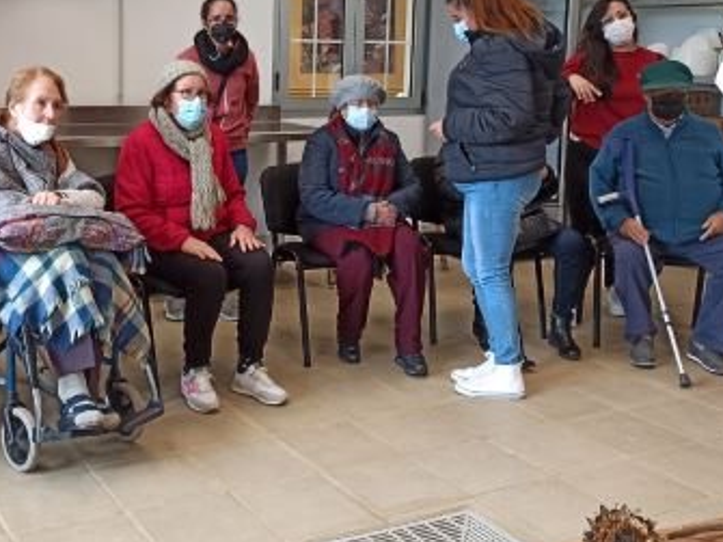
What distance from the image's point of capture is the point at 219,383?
369cm

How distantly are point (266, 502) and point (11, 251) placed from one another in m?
0.96

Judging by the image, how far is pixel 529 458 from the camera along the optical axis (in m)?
3.19

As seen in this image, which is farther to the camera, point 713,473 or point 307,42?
point 307,42

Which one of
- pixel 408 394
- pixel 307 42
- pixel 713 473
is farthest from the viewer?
pixel 307 42

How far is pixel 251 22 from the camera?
552cm

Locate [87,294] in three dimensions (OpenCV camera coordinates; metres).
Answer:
(-0.74, 0.07, 2.74)

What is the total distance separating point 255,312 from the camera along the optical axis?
3.52 metres

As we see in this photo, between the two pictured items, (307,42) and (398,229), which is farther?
(307,42)

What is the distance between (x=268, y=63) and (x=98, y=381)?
9.92 ft

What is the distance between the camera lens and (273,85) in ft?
18.6

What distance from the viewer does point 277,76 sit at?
224 inches

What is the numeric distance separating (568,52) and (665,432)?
3427 millimetres

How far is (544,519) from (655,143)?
1.87 metres

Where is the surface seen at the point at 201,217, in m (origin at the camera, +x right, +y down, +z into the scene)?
(-0.54, -0.18, 3.46)

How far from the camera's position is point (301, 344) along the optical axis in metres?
4.23

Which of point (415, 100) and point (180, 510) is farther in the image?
point (415, 100)

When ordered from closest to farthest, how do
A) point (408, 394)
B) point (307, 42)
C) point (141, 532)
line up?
point (141, 532)
point (408, 394)
point (307, 42)

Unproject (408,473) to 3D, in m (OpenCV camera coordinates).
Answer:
(0.13, 0.57, 3.02)

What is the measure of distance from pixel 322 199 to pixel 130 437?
1.27m

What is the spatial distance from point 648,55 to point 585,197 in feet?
2.41

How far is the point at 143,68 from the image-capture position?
516 centimetres

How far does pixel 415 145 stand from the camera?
6.32 metres
